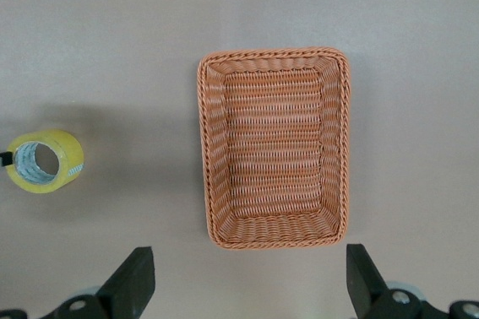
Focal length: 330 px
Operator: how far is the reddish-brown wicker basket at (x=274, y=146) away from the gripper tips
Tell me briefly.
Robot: About 44.2 cm from the reddish-brown wicker basket at (x=274, y=146).
